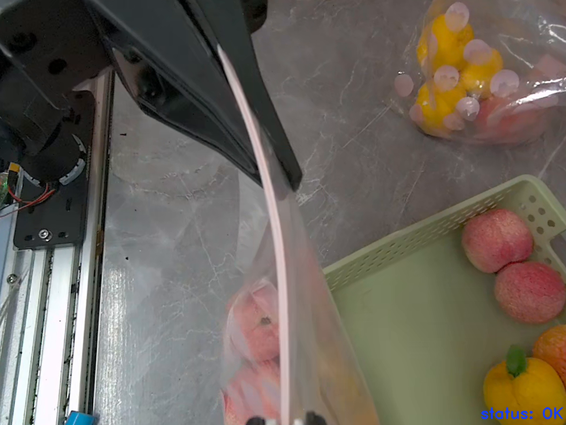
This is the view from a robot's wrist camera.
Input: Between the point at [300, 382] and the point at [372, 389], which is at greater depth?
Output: The point at [372, 389]
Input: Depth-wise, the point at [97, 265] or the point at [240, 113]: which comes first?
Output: The point at [240, 113]
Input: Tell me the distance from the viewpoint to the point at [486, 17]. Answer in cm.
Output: 37.1 centimetres
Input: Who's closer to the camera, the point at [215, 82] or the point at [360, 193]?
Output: The point at [215, 82]
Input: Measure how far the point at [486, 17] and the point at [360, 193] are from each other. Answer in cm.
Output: 21.0 centimetres
